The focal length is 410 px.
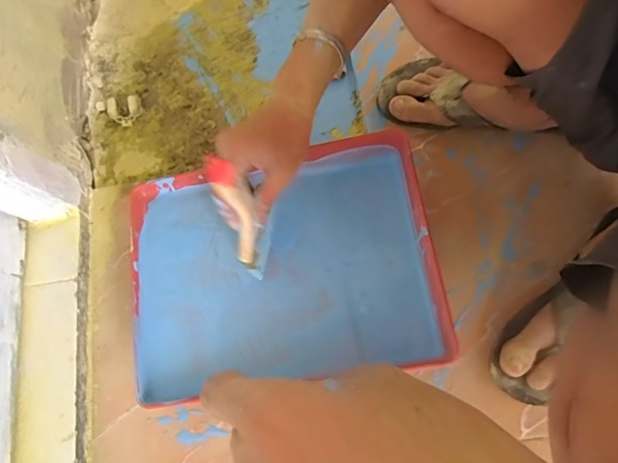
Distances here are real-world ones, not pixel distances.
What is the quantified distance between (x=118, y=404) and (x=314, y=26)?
1.618ft

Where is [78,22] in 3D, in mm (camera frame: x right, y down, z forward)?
(-367, -333, 659)

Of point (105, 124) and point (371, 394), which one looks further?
point (105, 124)

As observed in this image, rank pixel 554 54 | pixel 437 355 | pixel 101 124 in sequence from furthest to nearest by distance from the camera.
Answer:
pixel 101 124, pixel 437 355, pixel 554 54

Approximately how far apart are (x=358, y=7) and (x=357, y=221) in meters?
0.249

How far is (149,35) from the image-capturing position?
27.32 inches

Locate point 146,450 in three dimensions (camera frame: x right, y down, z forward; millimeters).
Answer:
(-196, 265, 500)

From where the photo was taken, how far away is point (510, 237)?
531 mm

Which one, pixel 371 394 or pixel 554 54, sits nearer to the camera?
pixel 371 394

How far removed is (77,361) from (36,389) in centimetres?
5.6

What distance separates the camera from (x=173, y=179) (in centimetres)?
53.5

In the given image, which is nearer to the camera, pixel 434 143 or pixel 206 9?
pixel 434 143

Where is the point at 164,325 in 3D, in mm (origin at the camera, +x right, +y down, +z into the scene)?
(-172, 112, 491)

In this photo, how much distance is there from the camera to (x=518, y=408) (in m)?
0.489

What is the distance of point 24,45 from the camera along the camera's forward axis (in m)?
0.517

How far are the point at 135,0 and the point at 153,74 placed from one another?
0.168 meters

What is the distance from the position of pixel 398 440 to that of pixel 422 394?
0.021 m

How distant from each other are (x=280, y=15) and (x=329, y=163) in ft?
1.033

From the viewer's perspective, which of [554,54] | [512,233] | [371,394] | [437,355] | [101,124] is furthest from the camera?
[101,124]

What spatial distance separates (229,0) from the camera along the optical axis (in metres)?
0.708

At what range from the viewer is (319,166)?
549mm

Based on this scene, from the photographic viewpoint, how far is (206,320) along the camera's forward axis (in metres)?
0.496

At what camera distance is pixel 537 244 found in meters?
0.528
